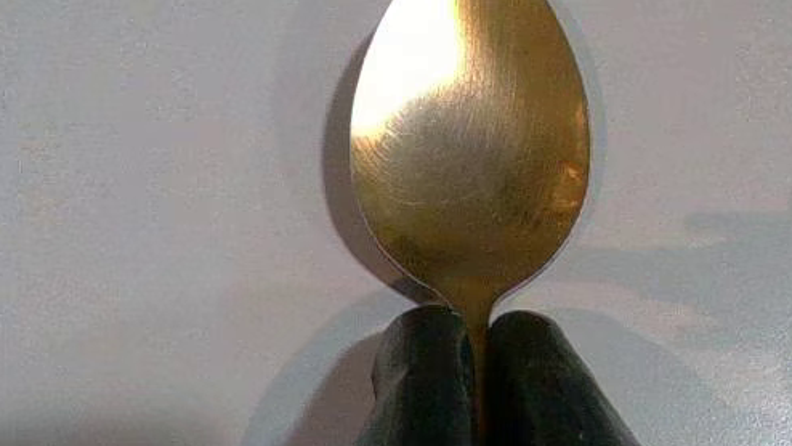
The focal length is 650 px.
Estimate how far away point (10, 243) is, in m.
0.112
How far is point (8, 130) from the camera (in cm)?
11.8
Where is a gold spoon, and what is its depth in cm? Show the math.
Position in the image: (468, 125)
Edge pixels: (355, 98), (574, 218)
Span in the image = sqrt((574 - 355)**2 + (218 - 98)**2) = 250 px
Real span ~ 4.1 cm
Distance = focal length * real span / span in the image = 650 * 4.1 / 250 = 10.7 cm
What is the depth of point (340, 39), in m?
0.115
